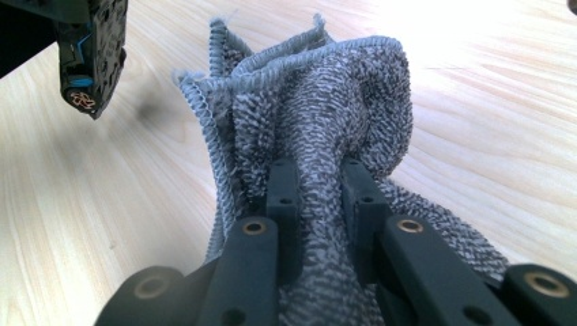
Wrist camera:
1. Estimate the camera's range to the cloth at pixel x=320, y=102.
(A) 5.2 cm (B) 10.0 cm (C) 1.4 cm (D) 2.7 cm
B
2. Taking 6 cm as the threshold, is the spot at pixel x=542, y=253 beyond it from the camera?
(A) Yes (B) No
A
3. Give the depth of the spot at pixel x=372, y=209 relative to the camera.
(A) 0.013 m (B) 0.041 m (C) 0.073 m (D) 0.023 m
C
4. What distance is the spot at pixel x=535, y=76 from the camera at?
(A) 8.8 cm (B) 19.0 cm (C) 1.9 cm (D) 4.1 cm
B
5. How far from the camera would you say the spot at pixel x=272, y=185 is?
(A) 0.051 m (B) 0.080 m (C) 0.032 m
B
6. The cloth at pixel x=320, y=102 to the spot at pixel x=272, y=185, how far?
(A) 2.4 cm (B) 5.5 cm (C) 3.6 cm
C
